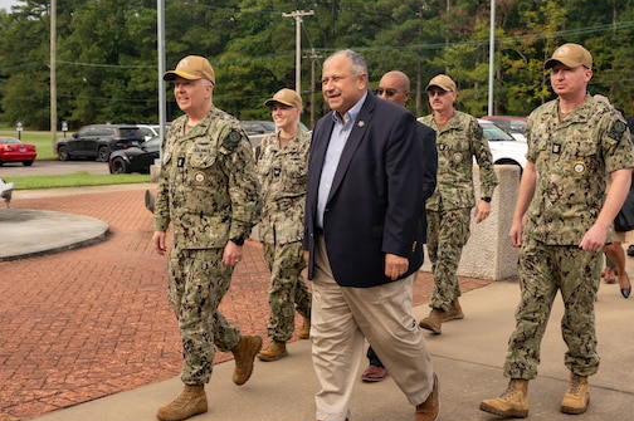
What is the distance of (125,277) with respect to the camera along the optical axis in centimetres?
960

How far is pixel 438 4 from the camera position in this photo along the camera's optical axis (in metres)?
77.2

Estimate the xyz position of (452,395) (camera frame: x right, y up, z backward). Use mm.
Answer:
(806, -1102, -5216)

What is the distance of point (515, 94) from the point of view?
63.6m

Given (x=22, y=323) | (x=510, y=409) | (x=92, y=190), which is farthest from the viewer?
(x=92, y=190)

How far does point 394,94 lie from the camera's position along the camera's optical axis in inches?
223

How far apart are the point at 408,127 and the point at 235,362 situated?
1.96 metres

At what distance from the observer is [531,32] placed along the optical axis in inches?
2460

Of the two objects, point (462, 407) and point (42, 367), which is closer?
point (462, 407)

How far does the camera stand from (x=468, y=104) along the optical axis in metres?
63.7

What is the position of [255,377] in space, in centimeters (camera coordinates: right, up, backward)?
(-39, -108, -565)

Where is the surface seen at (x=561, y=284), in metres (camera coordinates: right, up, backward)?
(1.36, -0.41, -4.85)

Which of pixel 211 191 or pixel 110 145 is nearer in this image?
pixel 211 191

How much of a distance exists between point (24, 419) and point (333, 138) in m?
2.31

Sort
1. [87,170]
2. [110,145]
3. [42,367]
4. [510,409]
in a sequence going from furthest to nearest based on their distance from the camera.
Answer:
[110,145], [87,170], [42,367], [510,409]

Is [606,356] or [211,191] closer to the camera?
[211,191]

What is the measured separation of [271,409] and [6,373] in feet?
6.33

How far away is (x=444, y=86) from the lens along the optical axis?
6.61 metres

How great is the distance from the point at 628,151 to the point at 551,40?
59282 millimetres

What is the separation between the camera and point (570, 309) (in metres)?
4.88

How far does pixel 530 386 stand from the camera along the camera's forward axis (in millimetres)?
5407

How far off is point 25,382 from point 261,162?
2.25 m

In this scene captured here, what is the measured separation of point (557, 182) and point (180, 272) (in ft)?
7.09
